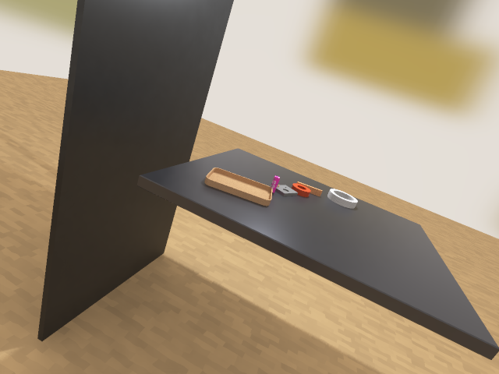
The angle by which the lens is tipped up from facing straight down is 71°.
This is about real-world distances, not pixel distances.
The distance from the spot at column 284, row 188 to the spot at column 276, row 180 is 3 inches.
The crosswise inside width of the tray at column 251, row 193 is 5 inches.
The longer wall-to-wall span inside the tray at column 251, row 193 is 7 inches.
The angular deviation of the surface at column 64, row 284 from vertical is 0°.
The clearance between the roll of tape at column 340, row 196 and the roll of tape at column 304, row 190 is 4 inches.
